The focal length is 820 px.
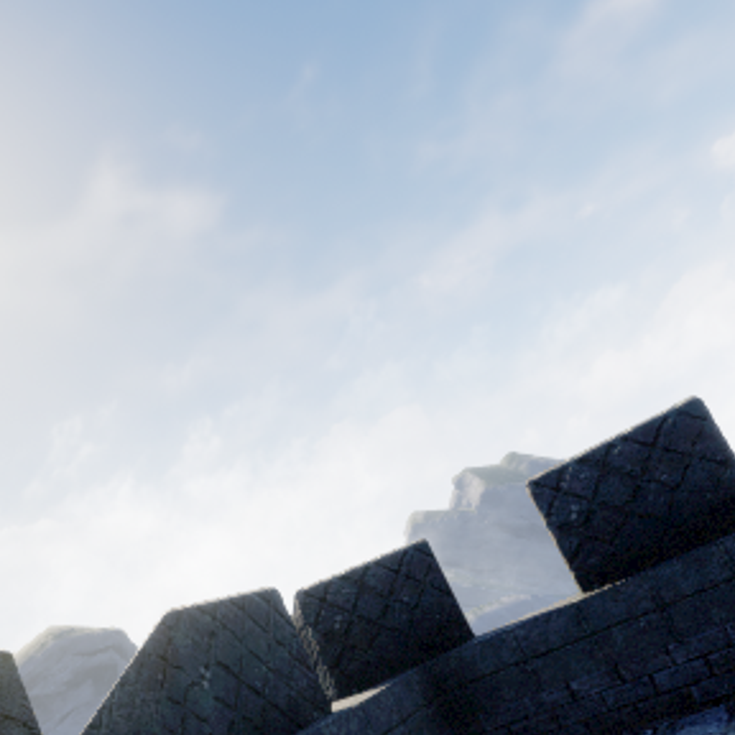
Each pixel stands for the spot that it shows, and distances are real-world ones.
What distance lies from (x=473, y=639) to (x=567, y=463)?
174 centimetres

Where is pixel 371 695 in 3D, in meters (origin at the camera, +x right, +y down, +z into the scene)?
(0.03, 2.31, 5.44)

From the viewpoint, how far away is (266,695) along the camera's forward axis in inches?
191

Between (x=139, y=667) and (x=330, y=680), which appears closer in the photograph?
(x=139, y=667)

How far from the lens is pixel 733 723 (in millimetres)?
5135

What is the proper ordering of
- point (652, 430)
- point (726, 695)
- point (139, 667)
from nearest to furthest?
point (139, 667)
point (726, 695)
point (652, 430)

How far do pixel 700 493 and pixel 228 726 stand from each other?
3.81 meters

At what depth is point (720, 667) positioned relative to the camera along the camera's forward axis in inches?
227

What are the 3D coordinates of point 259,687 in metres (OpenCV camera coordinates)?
(-0.67, 2.03, 4.81)

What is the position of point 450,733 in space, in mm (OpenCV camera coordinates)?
(658, 2919, 6181)

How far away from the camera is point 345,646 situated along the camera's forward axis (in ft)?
21.8

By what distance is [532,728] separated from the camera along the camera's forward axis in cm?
612

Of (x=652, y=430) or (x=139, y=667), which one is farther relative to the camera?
(x=652, y=430)

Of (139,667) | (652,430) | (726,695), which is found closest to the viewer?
(139,667)

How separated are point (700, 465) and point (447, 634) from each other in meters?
2.39

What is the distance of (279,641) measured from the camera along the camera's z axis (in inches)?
209

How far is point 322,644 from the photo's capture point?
260 inches

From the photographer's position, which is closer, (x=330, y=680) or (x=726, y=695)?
(x=726, y=695)

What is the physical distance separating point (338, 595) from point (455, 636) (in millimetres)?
1099

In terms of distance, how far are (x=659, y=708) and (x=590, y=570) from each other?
1099 mm

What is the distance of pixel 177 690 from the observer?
4385mm

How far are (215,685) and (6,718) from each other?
1.55 metres

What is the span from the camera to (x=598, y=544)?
21.1ft
